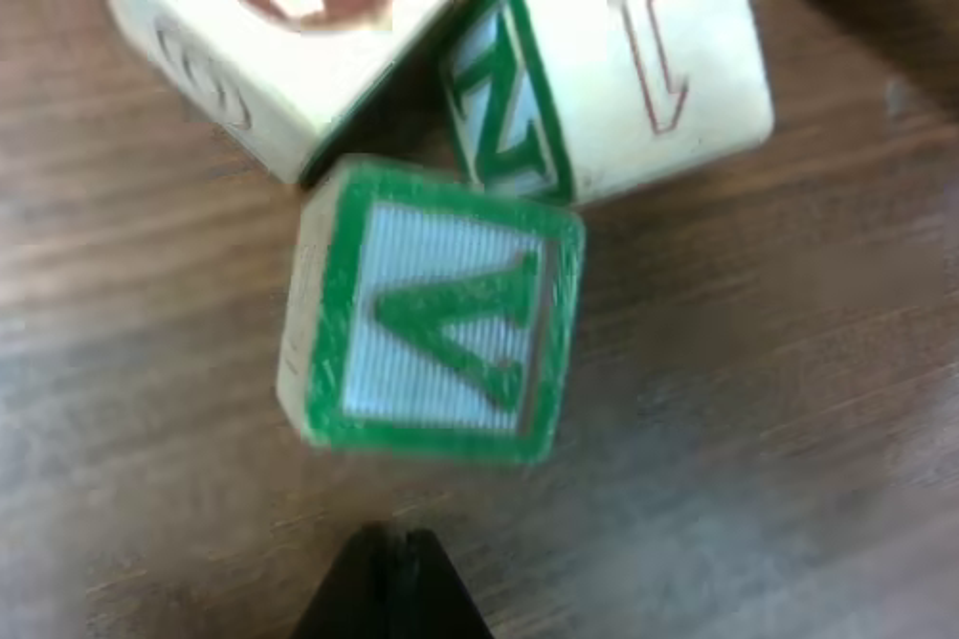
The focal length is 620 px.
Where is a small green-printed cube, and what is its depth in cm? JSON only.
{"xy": [437, 264], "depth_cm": 6.9}
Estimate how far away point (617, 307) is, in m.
0.11
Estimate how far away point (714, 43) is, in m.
0.07
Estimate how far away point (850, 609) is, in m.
0.13
